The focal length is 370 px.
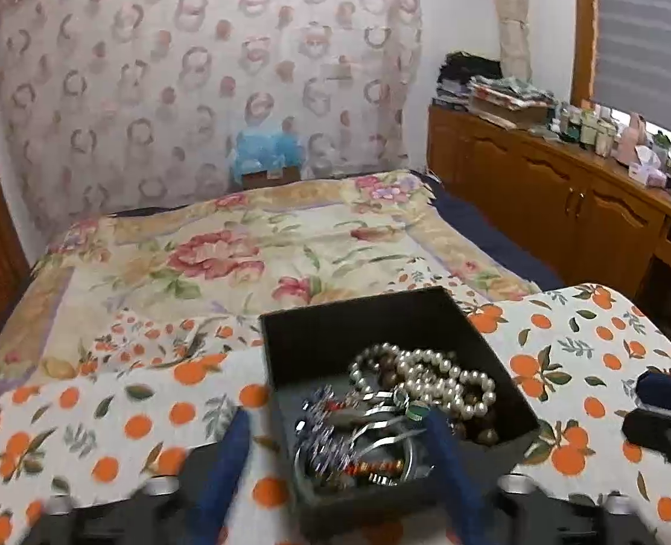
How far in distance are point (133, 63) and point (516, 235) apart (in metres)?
2.053

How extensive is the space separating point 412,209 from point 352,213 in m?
0.215

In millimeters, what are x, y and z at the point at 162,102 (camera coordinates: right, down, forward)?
(-871, -889, 1607)

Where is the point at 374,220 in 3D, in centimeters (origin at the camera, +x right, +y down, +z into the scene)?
(12.1, -16.4, 115.4)

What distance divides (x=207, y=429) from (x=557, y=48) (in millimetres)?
2197

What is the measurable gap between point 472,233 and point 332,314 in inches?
38.05

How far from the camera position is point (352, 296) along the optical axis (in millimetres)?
807

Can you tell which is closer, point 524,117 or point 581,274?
point 581,274

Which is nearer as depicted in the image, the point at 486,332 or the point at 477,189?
the point at 486,332

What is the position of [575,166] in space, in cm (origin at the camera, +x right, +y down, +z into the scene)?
(93.3, -44.9, 119.9)

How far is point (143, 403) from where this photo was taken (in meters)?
0.233

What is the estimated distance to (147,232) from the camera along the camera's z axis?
1136 millimetres

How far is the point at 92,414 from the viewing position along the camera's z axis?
0.221 meters

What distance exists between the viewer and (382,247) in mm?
998

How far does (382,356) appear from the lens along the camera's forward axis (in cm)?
25.4

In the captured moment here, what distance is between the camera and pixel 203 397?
24.0 centimetres

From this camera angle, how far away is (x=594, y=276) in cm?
119.6

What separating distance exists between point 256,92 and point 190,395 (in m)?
1.877

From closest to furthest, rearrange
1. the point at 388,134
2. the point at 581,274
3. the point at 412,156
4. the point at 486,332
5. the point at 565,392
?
the point at 565,392, the point at 486,332, the point at 581,274, the point at 388,134, the point at 412,156

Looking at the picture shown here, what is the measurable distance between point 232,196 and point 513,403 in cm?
126.8

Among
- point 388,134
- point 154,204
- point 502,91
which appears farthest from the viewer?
point 388,134

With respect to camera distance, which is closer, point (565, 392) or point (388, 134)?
point (565, 392)

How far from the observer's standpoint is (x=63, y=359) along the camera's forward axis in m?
0.598
